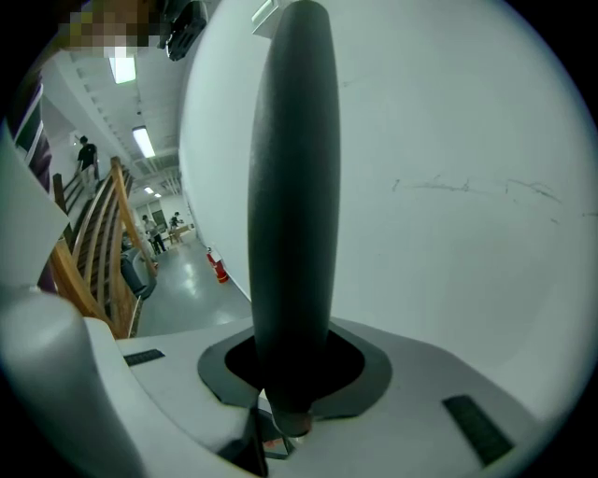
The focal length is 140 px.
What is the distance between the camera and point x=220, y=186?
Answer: 62.9 centimetres.
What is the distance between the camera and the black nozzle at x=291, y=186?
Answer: 4.1 centimetres.
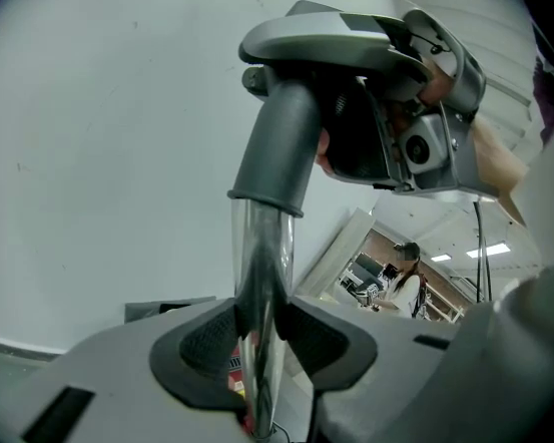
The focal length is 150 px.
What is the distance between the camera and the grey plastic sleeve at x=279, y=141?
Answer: 8.3 centimetres.
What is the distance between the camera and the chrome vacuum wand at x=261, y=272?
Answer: 8.4 centimetres.
